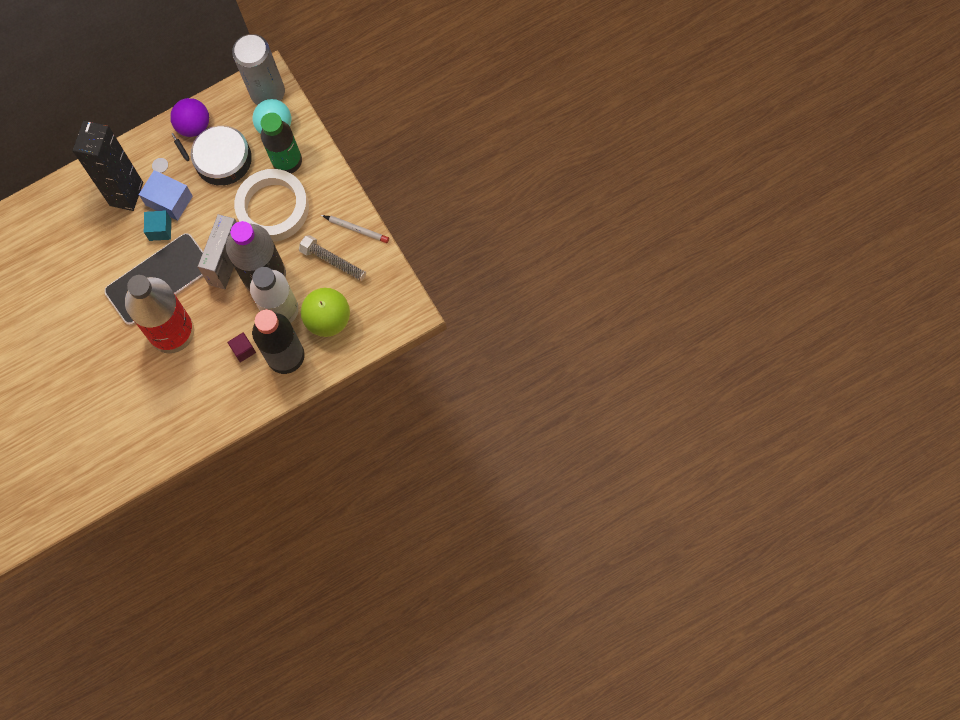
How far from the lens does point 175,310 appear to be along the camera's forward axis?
240.3cm

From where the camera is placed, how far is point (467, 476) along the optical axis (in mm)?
3124

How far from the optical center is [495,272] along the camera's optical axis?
3.246m

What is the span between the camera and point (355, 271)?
249.6cm

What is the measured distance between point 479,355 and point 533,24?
68.5cm

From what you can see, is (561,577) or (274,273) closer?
(274,273)

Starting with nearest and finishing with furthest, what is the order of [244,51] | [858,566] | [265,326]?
[265,326]
[244,51]
[858,566]

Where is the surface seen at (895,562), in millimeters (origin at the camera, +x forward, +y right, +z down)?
(3017, 714, 348)

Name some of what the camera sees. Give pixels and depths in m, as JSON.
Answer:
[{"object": "box", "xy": [108, 165], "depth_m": 2.442}]

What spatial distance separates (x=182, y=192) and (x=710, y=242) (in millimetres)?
1103

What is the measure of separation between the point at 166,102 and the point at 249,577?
33.78 inches

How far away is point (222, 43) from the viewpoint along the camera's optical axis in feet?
10.065

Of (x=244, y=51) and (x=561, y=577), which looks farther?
(x=561, y=577)

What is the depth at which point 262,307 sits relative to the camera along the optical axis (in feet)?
7.971

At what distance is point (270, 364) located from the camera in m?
2.448

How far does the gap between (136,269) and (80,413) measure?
8.83 inches

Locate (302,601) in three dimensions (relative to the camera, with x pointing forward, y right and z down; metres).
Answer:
(3.073, -0.311, 0.423)

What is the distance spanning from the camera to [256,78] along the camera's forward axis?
252.2cm
